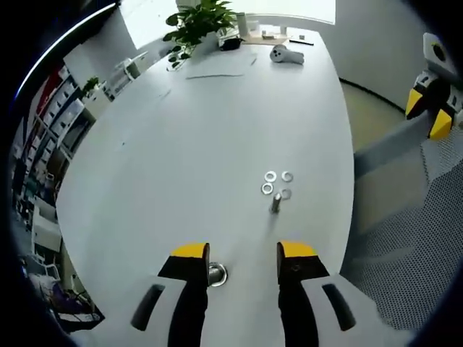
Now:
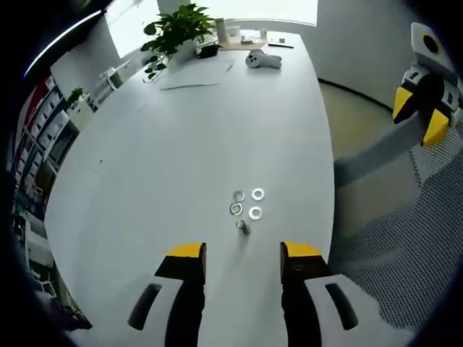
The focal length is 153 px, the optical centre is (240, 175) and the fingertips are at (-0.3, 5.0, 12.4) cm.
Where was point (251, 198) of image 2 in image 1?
[281, 179]
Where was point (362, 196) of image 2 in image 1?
[378, 187]
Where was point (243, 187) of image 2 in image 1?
[273, 169]
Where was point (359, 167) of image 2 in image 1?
[375, 158]
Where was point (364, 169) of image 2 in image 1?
[380, 161]
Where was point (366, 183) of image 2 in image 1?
[382, 174]
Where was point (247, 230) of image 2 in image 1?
[277, 208]
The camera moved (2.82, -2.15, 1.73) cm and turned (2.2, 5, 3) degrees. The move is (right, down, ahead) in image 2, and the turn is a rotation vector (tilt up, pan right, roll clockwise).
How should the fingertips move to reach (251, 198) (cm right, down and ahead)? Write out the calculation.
Same point in image 1: (281, 179)
Lens distortion: too large to triangulate
Depth by eye ≈ 23.0 cm
Right of the camera = (x − centre x) × depth ÷ focal length = (251 − 240) × 23.0 ÷ 153 = 1.7 cm
Down from the camera = (y − centre y) × depth ÷ focal length = (198 − 175) × 23.0 ÷ 153 = 3.5 cm
Offset = (right, down, depth) − fingertips = (1.7, 3.5, 23.0) − (-0.3, 5.0, 12.4) = (2.0, -1.5, 10.6) cm
Between the fingers? no
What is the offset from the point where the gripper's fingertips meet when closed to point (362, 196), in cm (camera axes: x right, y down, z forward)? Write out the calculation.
Same point in image 1: (378, 187)
Lens distortion: too large to triangulate
Depth by eye ≈ 20.5 cm
Right of the camera ≈ 21.7 cm
Down from the camera ≈ 3.9 cm
Offset = (right, down, depth) − fingertips = (21.7, 3.9, 20.5) − (-0.3, 5.0, 12.4) = (22.0, -1.1, 8.1) cm
Between the fingers? no
